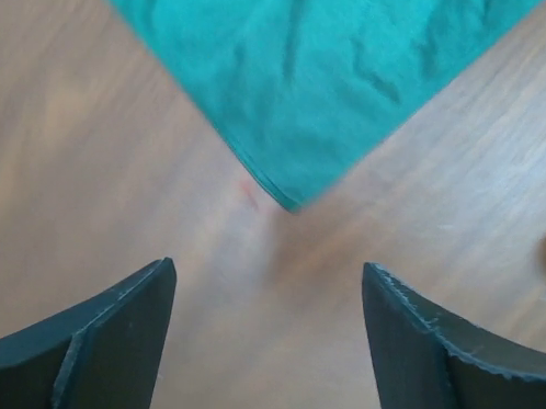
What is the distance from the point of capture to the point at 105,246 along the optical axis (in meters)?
0.291

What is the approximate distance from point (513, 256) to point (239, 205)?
6.78 inches

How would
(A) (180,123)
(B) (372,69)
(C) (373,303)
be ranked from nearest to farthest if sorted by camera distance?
(C) (373,303) < (B) (372,69) < (A) (180,123)

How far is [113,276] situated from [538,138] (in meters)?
0.285

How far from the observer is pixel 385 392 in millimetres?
112

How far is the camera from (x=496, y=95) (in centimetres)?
25.1

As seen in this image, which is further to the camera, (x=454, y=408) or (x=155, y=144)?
(x=155, y=144)

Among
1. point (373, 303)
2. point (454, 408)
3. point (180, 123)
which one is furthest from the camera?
point (180, 123)

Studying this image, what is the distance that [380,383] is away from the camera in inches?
4.65

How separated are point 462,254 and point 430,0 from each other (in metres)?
0.155

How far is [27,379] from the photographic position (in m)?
0.066

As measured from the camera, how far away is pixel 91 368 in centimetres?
8.7

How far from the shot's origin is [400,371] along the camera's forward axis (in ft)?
0.320

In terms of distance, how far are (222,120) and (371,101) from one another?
0.095m

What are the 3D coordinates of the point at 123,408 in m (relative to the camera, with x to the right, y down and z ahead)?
(-0.036, 0.049, 0.103)

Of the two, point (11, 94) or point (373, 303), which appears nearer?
point (373, 303)

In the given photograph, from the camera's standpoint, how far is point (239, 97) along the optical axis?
0.273m

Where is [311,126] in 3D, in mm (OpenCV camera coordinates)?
(25, -49, 267)

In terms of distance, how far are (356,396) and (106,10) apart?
0.985 feet

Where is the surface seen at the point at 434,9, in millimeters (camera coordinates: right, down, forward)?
(97, -118, 251)

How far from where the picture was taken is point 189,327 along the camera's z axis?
0.933 ft

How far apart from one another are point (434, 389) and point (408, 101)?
0.699ft

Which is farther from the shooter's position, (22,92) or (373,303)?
(22,92)
